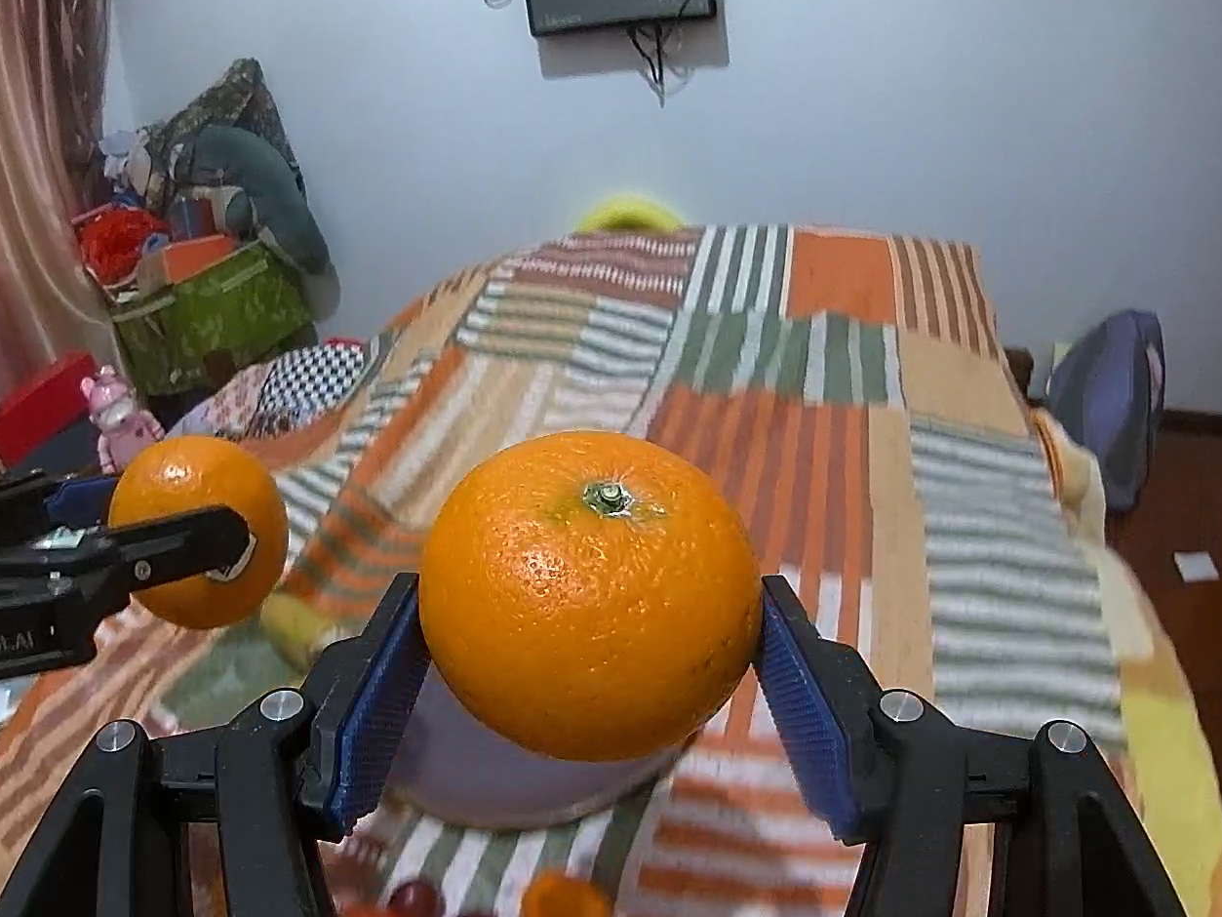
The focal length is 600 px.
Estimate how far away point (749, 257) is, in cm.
62.0
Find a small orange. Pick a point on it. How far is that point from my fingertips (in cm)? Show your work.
Where the fingertips would meet: pixel (591, 605), depth ≈ 12.9 cm
Small orange: pixel (590, 578), depth ≈ 9.1 cm
Forward = object depth - fingertip depth = 9.1 - 12.9 = -3.8 cm
Right of the fingertips ≈ 0.0 cm
Down from the fingertips ≈ -1.5 cm
Straight-line distance = sqrt(forward^2 + right^2 + down^2) = sqrt((-3.8)^2 + 0.0^2 + (-1.5)^2) = 4.1 cm
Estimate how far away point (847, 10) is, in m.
0.93
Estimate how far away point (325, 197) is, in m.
1.48
